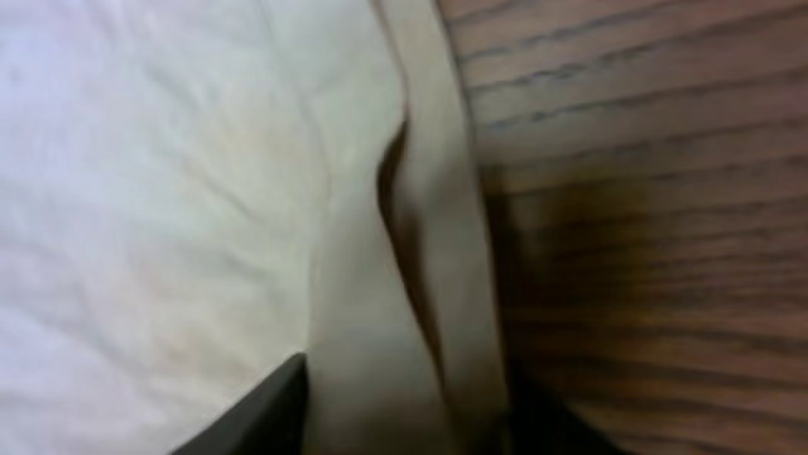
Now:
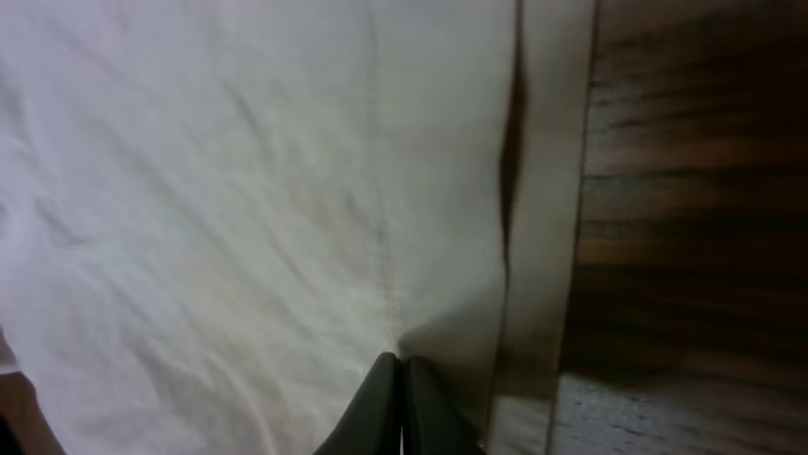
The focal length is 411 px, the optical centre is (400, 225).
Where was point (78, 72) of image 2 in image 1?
out of view
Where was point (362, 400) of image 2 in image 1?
on the gripper
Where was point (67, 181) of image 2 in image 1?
out of view
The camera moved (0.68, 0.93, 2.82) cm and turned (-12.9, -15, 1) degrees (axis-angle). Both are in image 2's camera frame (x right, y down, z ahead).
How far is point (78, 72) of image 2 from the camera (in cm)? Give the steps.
Same point in image 1: out of view, so can't triangulate
Depth by eye ≈ 14.6 cm
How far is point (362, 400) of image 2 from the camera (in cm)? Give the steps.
Same point in image 1: it moves with the camera, so can't triangulate
Depth by eye ≈ 6.9 cm
